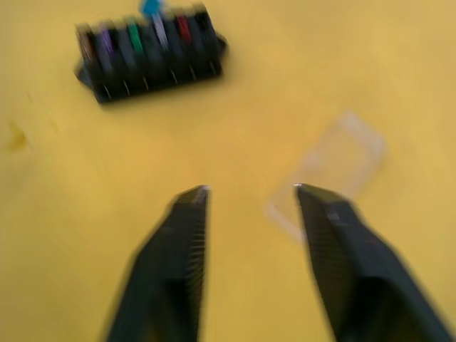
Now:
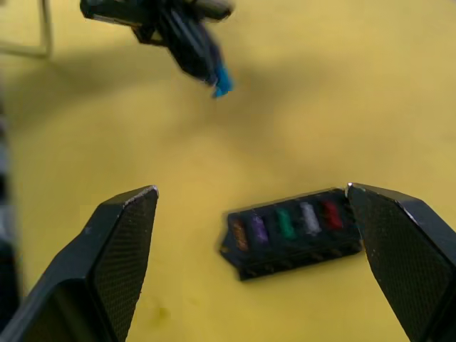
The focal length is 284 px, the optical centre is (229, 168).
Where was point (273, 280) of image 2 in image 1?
[136, 106]
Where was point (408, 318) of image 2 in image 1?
on the gripper
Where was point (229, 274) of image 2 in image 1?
[90, 101]
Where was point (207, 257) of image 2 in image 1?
[67, 85]
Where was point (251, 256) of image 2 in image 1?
[98, 68]
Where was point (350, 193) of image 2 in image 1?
on the gripper
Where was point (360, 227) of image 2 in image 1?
on the gripper
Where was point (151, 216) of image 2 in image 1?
on the gripper
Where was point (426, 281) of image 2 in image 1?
on the gripper
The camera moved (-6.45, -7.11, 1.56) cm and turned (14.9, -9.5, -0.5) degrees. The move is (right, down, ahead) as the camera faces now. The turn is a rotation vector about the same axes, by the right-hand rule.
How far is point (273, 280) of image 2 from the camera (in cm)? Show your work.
In image 1: (136, 106)
Lens distortion: small
Without the rotation = (136, 106) rotated by (-14.9, 9.5, 0.5) degrees = (188, 181)
Parallax in y = 181 − 280 = -99 px
Pixels from centre = 181 − 168 = 13 px
Depth = (focal length × move down − pixels from centre × move ahead) / parallax = (284 × (-7.11) − 13 × 1.56) / (-99) = (-2019.24 − 20.28) / (-99) = -2039.52 / (-99) = 20.6 cm
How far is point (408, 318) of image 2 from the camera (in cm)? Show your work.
In image 1: it moves with the camera, so can't triangulate
Depth ≈ 7.1 cm
